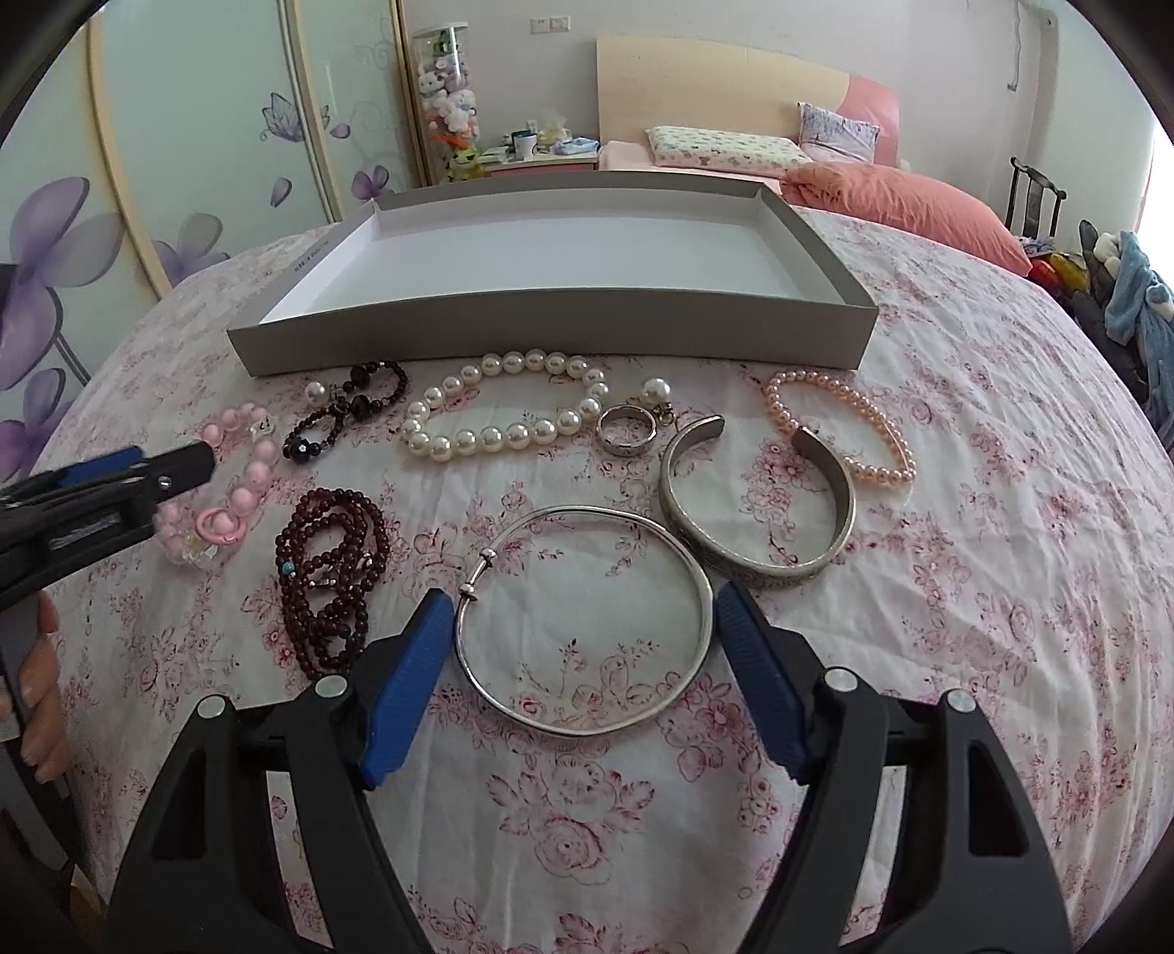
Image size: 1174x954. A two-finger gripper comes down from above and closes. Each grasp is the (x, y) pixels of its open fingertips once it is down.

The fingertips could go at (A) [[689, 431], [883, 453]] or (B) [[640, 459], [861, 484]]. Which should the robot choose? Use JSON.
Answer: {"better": "B", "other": "finger_hits_object"}

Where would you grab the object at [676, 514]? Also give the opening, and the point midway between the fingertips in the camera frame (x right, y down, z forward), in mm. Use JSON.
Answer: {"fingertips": [[638, 444], [873, 553]], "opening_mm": 90, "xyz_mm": [56, 7, 141]}

